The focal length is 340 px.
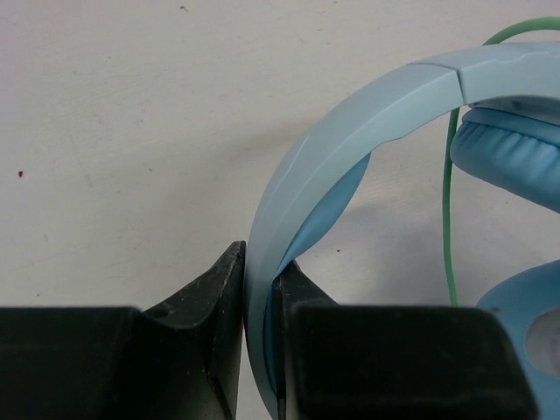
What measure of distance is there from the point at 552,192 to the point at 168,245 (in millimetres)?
273

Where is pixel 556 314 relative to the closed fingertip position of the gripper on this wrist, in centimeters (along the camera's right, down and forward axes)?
(14.0, 3.1, 1.2)

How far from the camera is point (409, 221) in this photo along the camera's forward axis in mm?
298

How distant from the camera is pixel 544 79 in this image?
3.46 inches

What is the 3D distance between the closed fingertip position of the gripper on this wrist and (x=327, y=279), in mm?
160

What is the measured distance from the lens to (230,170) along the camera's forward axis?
12.36 inches

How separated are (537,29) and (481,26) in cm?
4.9

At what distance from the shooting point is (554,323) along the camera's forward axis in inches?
6.24

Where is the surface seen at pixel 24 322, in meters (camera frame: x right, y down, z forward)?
(-0.024, 0.011, 0.033)

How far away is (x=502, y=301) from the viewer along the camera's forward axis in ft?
0.589

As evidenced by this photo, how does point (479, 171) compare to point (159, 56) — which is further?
point (159, 56)

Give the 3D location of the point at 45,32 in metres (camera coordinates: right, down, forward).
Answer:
(-0.232, -0.184, 0.346)

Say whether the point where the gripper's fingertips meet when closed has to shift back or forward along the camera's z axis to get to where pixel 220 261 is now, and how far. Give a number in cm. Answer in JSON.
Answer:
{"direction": "back", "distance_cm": 2.9}

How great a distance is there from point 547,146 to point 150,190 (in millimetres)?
289

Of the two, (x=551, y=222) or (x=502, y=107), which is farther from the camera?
(x=551, y=222)

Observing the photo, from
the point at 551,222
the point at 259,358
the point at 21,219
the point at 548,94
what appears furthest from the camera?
the point at 21,219

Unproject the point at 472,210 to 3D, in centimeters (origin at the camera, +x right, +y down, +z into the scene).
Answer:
(17.4, -0.2, 29.7)

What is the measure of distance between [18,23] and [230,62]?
0.226 m

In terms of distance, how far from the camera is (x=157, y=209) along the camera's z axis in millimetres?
312

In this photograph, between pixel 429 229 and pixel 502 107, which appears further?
pixel 429 229

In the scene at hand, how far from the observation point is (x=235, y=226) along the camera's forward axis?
30.6 cm

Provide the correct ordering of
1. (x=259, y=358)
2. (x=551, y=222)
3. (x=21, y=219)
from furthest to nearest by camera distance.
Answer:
(x=21, y=219) → (x=551, y=222) → (x=259, y=358)

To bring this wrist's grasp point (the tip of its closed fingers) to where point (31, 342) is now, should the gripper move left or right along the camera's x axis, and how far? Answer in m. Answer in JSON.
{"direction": "left", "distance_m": 0.017}

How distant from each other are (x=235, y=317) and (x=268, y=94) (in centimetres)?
26.1

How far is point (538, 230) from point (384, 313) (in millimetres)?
337

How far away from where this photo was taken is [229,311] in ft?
0.302

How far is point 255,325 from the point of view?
0.108 m
